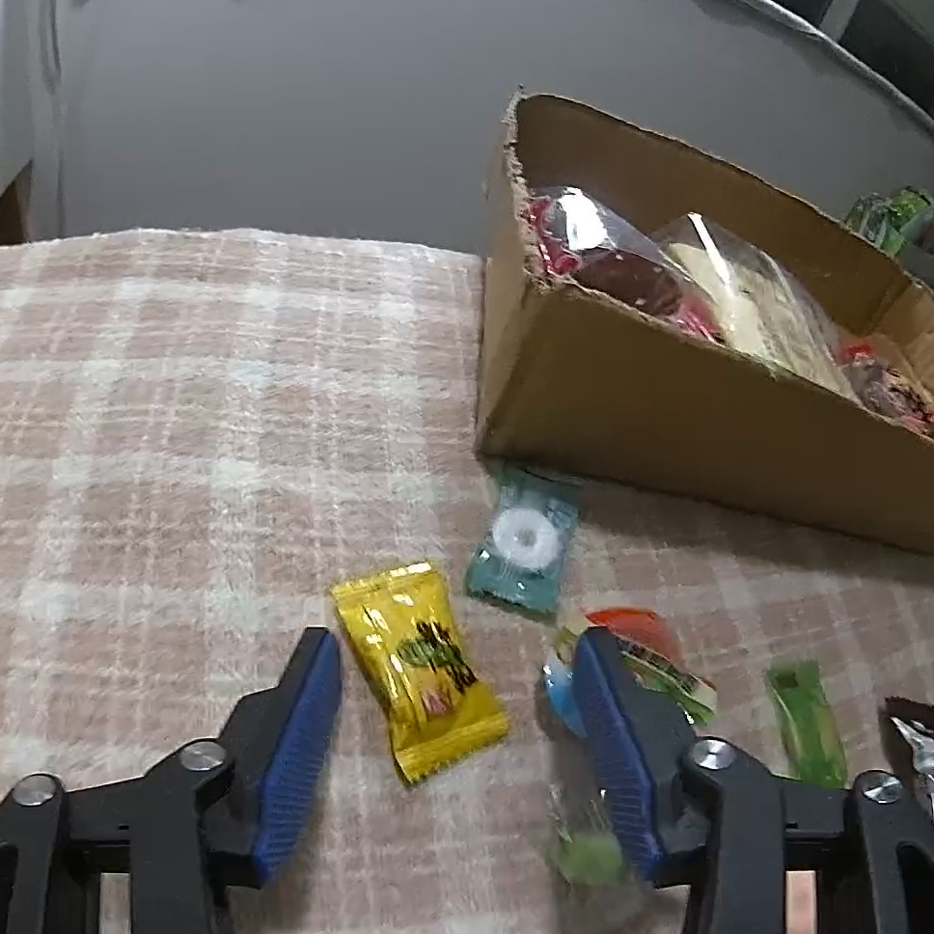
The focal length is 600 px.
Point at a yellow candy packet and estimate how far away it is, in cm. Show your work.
Pixel: (419, 682)
Endpoints: (368, 687), (461, 649)
Size in the image = sqrt((461 - 368)^2 + (687 - 649)^2) = 100 px
Actual size ≈ 2.2 cm
Distance = focal length * actual size / size in the image = 600 * 2.2 / 100 = 13.2 cm
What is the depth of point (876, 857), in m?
0.048
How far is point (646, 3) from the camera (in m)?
0.450
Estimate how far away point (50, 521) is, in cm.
12.8
